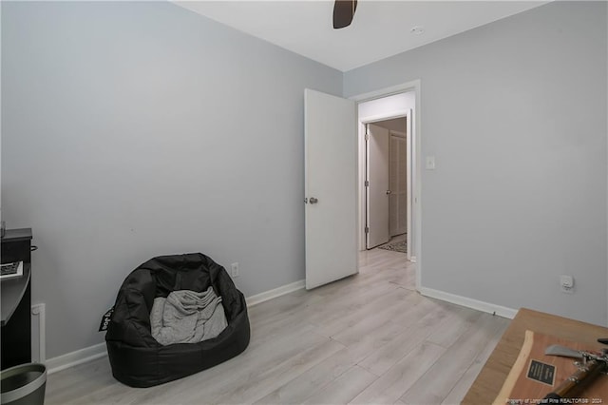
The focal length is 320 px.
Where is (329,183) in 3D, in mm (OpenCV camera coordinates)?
(268, -207, 3355)

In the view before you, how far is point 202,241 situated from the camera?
2559mm

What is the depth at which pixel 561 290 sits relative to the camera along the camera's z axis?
7.67ft

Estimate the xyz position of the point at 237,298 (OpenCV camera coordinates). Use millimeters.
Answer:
(-471, 681, 2250)

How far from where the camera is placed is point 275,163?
3047 mm

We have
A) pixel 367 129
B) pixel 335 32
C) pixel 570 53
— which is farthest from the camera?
pixel 367 129

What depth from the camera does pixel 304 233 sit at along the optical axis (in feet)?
10.9

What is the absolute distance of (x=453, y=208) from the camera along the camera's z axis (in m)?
2.86

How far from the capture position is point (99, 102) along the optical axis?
6.63 feet

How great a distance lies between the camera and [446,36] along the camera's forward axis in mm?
2832

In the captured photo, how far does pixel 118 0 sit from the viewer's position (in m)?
2.06

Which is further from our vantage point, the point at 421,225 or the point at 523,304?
the point at 421,225

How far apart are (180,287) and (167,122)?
3.98ft

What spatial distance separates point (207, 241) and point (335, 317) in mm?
1225

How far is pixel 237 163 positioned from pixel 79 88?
1.19 meters

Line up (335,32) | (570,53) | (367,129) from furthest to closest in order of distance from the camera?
(367,129) → (335,32) → (570,53)

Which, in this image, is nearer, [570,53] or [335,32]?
[570,53]

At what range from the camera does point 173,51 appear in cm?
233

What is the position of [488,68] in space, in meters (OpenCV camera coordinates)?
(1.53, -1.11, 2.62)

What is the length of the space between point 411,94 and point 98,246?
4030 millimetres

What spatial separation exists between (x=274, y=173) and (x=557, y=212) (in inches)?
90.5

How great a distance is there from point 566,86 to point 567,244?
1146 millimetres

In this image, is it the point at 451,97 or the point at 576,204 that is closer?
the point at 576,204
